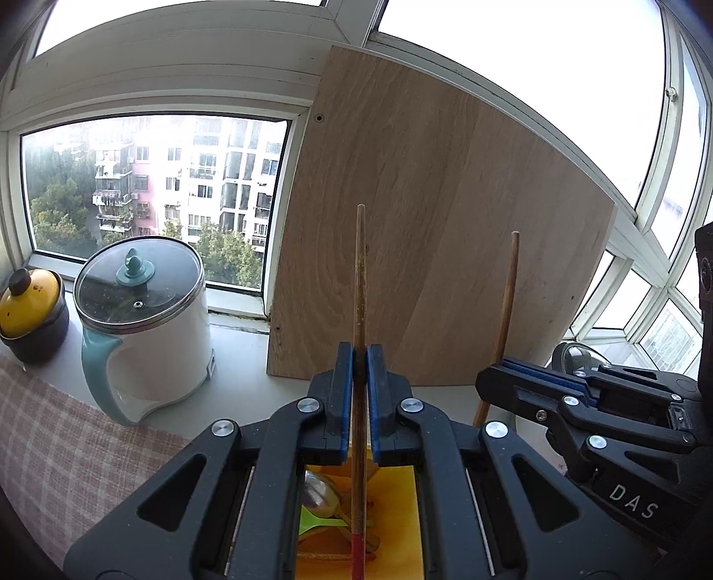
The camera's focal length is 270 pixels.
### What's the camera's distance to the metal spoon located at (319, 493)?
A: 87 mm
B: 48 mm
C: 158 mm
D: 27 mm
C

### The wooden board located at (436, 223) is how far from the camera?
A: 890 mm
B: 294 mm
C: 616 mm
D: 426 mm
B

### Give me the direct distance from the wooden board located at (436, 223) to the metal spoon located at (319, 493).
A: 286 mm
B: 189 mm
A

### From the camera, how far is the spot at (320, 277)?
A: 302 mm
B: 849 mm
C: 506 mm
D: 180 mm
A

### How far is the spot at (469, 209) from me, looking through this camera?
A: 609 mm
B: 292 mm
B

